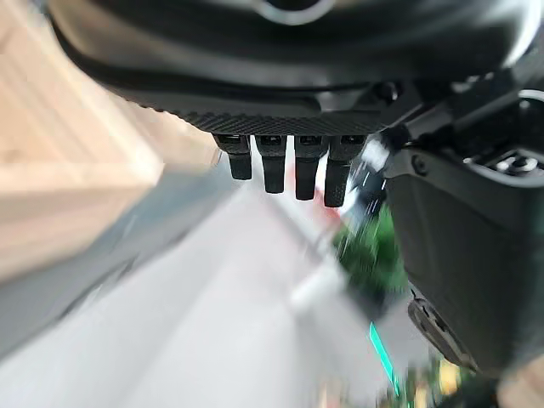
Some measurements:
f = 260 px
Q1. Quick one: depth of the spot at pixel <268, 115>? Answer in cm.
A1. 6.1 cm

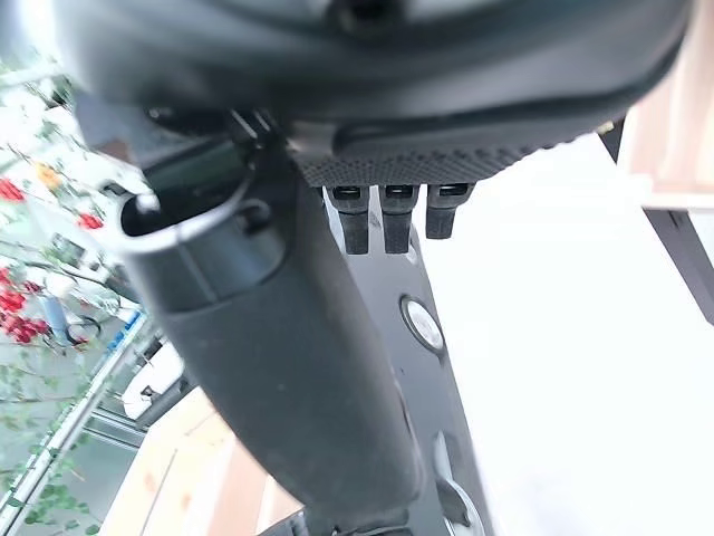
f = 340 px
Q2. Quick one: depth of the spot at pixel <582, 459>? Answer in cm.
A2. 56.3 cm

